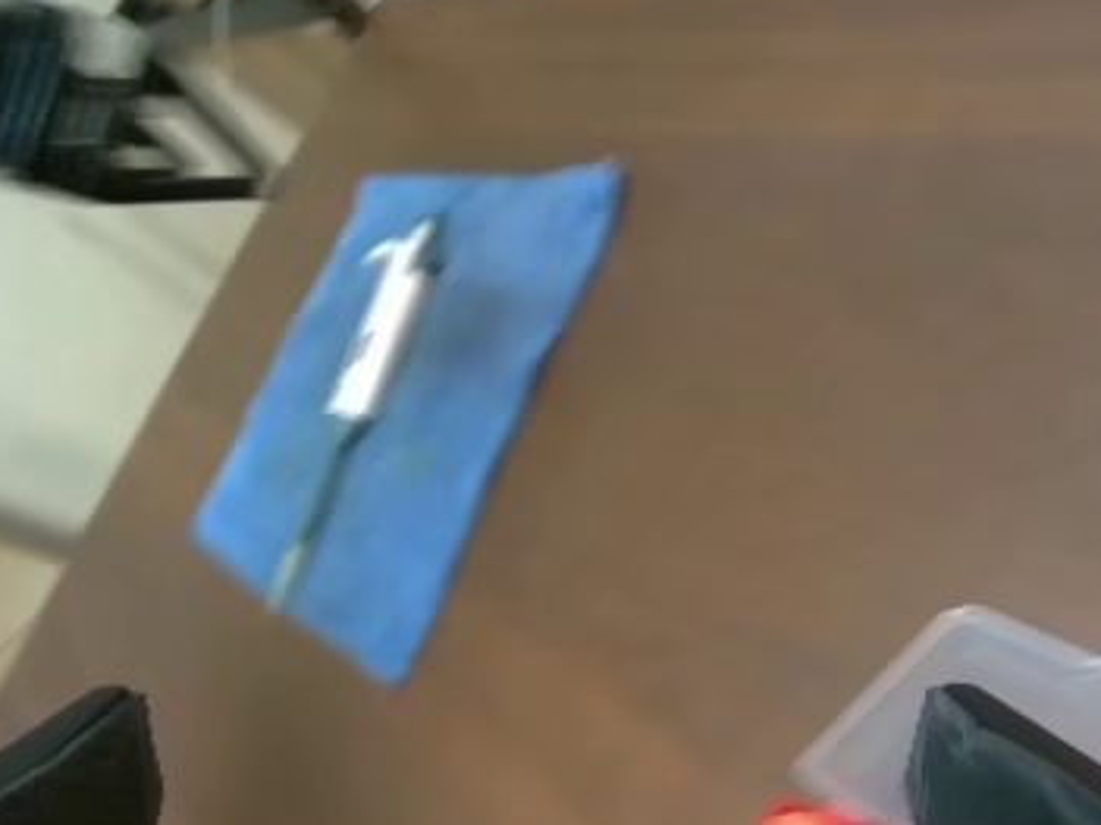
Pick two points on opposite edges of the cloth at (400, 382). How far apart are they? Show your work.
True span ≈ 31.2 cm
Edge pixels: (292, 617), (498, 173)
Span in pixels = √((498 - 292)² + (617 - 173)²) = 489 px
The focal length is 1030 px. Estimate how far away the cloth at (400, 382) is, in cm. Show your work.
Depth = focal length · true span / span in pixels = 1030 · 31.2 / 489 = 65.7 cm
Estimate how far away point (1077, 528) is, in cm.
33.7
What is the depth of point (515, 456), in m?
0.550
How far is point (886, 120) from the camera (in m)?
0.472
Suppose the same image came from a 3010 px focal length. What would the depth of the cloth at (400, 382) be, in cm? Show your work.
Depth = focal length · true span / span in pixels = 3010 · 31.2 / 489 = 192.0 cm
